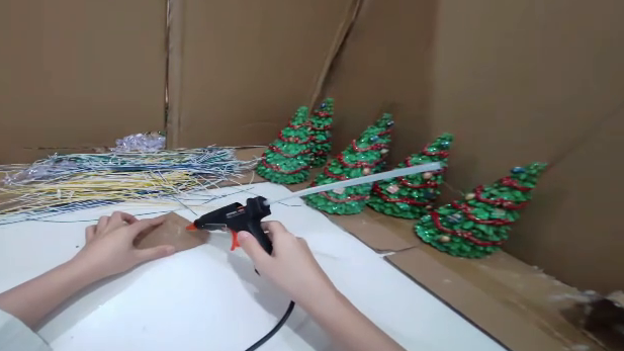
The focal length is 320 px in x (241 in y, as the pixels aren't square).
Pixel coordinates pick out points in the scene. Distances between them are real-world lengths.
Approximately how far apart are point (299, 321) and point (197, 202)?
267 millimetres

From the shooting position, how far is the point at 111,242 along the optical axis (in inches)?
11.36

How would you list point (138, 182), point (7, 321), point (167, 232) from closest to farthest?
point (7, 321)
point (167, 232)
point (138, 182)

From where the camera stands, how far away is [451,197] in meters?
0.620

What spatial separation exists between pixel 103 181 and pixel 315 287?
0.380 meters

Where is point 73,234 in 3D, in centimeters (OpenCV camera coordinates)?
(-30.0, 9.8, 33.2)

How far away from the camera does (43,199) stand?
36.3cm

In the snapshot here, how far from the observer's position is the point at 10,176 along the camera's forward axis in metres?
0.382

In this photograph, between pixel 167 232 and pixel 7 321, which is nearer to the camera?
pixel 7 321

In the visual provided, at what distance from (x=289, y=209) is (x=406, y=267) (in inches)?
7.38

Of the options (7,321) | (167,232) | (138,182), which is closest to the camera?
(7,321)

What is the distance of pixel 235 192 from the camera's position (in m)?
0.535

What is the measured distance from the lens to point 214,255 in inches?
14.68

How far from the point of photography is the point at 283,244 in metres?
0.301

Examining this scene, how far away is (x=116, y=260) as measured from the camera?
11.07 inches

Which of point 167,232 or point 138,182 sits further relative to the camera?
point 138,182

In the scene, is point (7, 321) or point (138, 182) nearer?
point (7, 321)

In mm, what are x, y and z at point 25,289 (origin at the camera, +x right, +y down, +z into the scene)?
(-246, 133, 206)

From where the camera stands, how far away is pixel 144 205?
0.427 m

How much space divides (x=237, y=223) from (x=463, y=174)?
41.6cm

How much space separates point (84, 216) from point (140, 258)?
148mm

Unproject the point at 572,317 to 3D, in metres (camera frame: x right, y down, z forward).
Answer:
(0.274, 0.213, 0.446)

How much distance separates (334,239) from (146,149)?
0.432m
